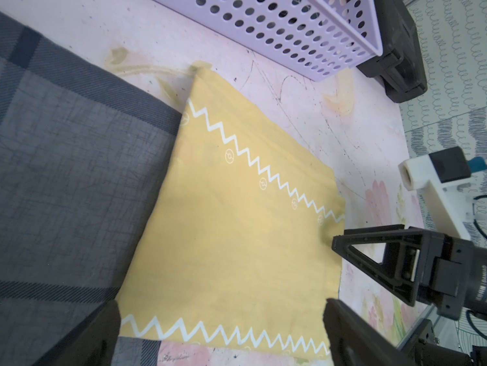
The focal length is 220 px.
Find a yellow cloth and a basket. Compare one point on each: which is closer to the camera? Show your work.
Yellow cloth: pixel (233, 276), depth ≈ 17.8 cm
Basket: pixel (319, 37), depth ≈ 24.3 cm
Comparison: 17.8 < 24.3
Closer: yellow cloth
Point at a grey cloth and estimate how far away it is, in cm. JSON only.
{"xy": [42, 142], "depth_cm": 12.3}
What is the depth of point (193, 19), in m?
0.210
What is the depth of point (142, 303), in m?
0.132
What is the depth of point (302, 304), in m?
0.222
